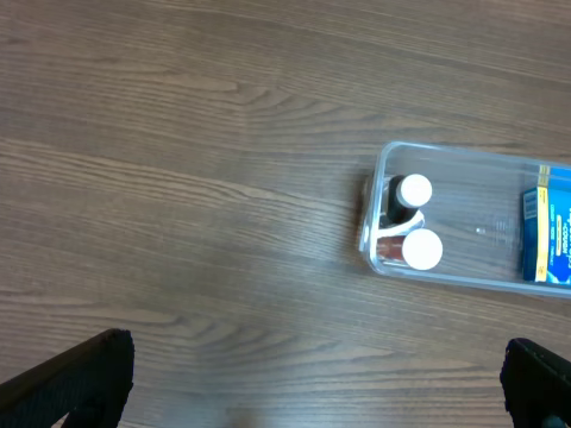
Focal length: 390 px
### From the camera, how far is the spot at pixel [566, 58], in inches?
approx. 19.4 inches

### If you stretched a string from the spot at pixel [171, 359] straight to the spot at pixel [66, 134], how long would it be, in inches?
approx. 11.3 inches

### For this image, determine the depth of the spot at pixel [66, 134]. In inches, please.
approx. 18.4 inches

### Checking: how far is the spot at pixel [6, 194] from my camera right now, in inches?
approx. 18.1 inches

### depth of the spot at pixel [528, 195]
In inches, please.
approx. 17.4 inches

### Find the distance between the spot at pixel [380, 140] and the camera. In inches, please.
approx. 18.7 inches

